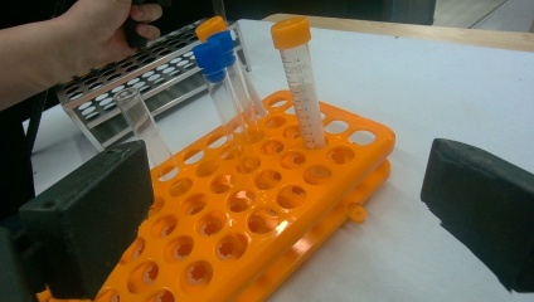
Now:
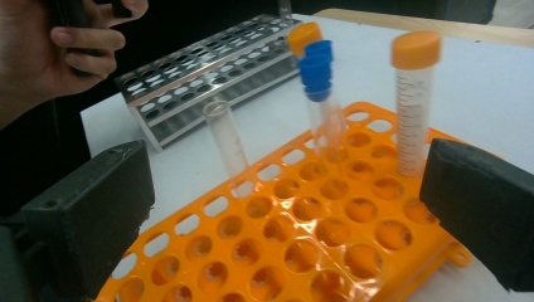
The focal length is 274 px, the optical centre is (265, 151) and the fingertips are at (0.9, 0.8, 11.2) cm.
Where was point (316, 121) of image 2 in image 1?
[216, 100]
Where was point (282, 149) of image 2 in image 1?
[207, 136]
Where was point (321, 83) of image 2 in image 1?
[216, 65]
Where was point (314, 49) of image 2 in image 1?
[214, 38]
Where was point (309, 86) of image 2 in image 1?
[204, 68]
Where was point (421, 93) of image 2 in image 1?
[300, 70]
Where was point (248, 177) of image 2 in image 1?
[174, 164]
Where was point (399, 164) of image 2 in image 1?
[303, 137]
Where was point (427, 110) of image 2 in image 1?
[312, 85]
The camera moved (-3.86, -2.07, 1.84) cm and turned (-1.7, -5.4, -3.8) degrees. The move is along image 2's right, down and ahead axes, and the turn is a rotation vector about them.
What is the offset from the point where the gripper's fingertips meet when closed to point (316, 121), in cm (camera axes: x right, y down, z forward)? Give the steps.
Same point in image 1: (216, 100)
Lens distortion: small
Corrected for the turn = (216, 100) rotated by (1.7, 5.4, 3.8) degrees = (246, 90)
Parallax in x = 246 - 316 = -70 px
Pixels from centre = 246 - 265 = -19 px
Depth = (focal length · move right - pixels from centre · move ahead) / parallax = (274 · (-3.86) - (-19) · 1.84) / (-70) = (-1057.64 - (-34.96)) / (-70) = -1022.68 / (-70) = 14.6 cm
Right of the camera = (x - centre x) · depth / focal length = (316 - 265) · 14.6 / 274 = 2.7 cm
Down from the camera = (y - centre y) · depth / focal length = (121 - 151) · 14.6 / 274 = -1.6 cm
From the fingertips = (right, down, depth) - fingertips = (2.7, -1.6, 14.6) - (0.9, 0.8, 11.2) = (1.8, -2.4, 3.4) cm
Would closing now pinch that exact spot? no
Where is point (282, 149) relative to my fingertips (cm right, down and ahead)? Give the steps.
Same point in image 1: (207, 136)
Lens distortion: small
Corrected for the turn = (207, 136) rotated by (1.7, 5.4, 3.8) degrees = (235, 125)
Parallax in x = 235 - 282 = -47 px
Pixels from centre = 235 - 265 = -30 px
Depth = (focal length · move right - pixels from centre · move ahead) / parallax = (274 · (-3.86) - (-30) · 1.84) / (-47) = (-1057.64 - (-55.2)) / (-47) = -1002.44 / (-47) = 21.3 cm
Right of the camera = (x - centre x) · depth / focal length = (282 - 265) · 21.3 / 274 = 1.3 cm
Down from the camera = (y - centre y) · depth / focal length = (149 - 151) · 21.3 / 274 = -0.2 cm
From the fingertips = (right, down, depth) - fingertips = (1.3, -0.2, 21.3) - (0.9, 0.8, 11.2) = (0.4, -1.0, 10.1) cm
Would closing now pinch that exact spot? no
